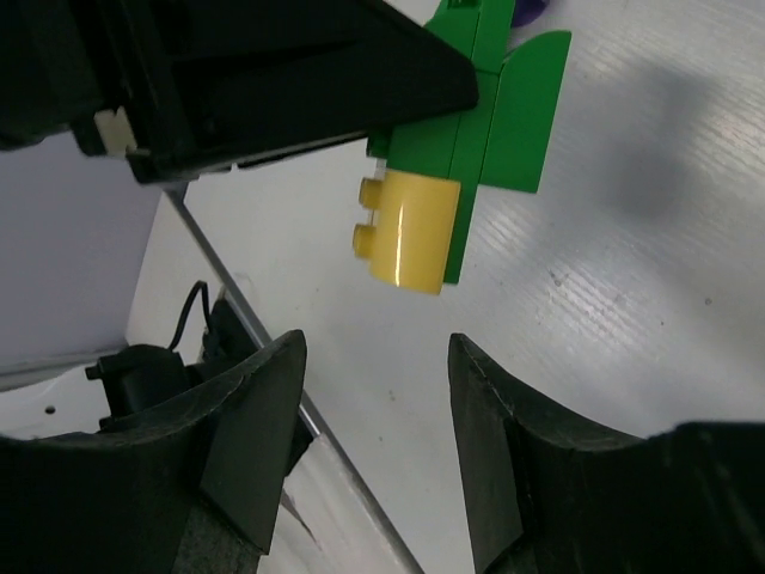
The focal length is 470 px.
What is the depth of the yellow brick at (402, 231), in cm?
13.1
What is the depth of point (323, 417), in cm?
42.7
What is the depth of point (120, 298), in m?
0.693
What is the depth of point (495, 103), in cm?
13.6
